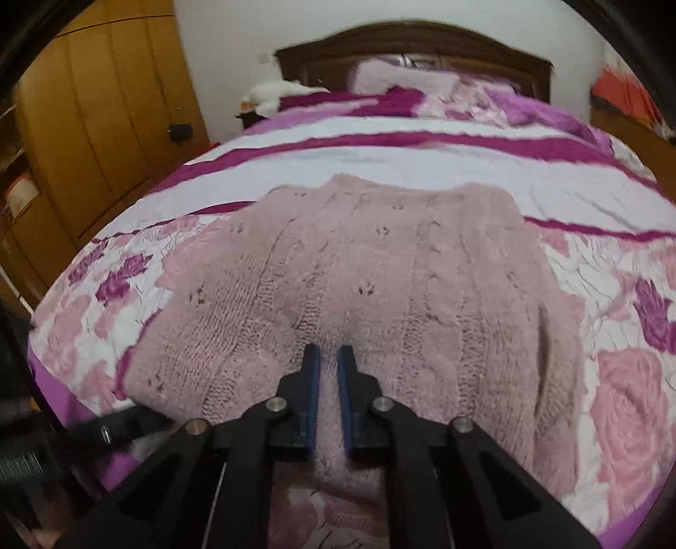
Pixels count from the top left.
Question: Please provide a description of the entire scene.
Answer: A bedroom is seen from behind a dark two-jawed gripper, with a pink cable-knit garment spread on a bed. The bedding combines white, purple and pink floral areas with stripes, and the bed has a dark wooden headboard. Wooden cabinet doors stand to the left, and a pale wall is visible behind the bed.

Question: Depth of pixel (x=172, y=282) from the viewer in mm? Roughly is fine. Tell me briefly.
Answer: 193 mm or so.

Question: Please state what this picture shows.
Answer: The picture shows a pink knitted garment lying on a bed, with the dark jaws of a gripper in the foreground.

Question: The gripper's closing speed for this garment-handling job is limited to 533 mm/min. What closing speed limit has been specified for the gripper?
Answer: 533 mm/min

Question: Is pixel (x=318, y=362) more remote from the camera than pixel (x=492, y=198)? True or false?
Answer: False.

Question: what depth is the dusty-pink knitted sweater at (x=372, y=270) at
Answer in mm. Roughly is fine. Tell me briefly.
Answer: 128 mm or so.

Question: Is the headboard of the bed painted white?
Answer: No, the headboard is dark brown.

